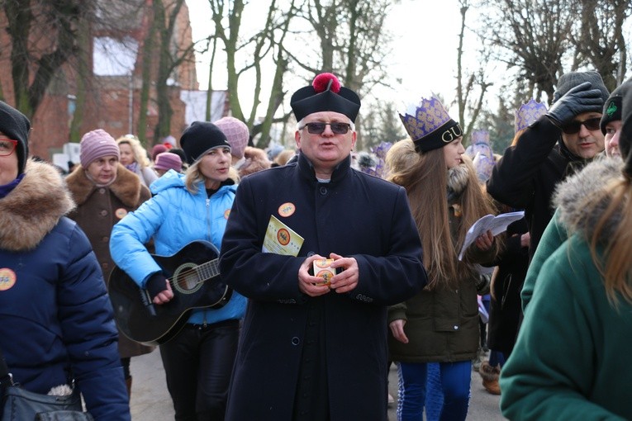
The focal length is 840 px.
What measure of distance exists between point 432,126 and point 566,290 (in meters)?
2.96

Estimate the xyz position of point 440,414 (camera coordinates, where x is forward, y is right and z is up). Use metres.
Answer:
(4.67, 0.70, -1.14)

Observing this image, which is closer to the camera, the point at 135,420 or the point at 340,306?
the point at 340,306

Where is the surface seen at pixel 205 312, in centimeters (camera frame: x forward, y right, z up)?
(474, -63, -58)

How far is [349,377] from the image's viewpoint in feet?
11.2

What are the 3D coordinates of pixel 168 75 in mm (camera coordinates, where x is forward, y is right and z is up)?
(26469, -4671, 4267)

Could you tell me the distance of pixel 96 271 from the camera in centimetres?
309

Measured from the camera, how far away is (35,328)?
2854 mm

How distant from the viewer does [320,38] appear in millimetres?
24109

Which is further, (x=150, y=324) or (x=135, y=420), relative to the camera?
(x=135, y=420)

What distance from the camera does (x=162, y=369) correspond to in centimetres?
830

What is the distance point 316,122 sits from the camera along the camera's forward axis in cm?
363

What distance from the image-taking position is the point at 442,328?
4.56m

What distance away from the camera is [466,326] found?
4.62 metres

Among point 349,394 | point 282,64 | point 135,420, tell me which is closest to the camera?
point 349,394

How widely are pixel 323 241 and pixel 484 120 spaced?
84.3 ft

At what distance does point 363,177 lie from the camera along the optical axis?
147 inches

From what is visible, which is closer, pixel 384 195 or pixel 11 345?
pixel 11 345

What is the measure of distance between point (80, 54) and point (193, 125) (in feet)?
47.3

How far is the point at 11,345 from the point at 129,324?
217 cm

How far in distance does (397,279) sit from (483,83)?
1857 cm

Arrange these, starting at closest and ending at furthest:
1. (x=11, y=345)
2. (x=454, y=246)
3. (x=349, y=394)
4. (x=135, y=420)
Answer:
(x=11, y=345)
(x=349, y=394)
(x=454, y=246)
(x=135, y=420)

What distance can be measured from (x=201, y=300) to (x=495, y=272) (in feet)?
5.68
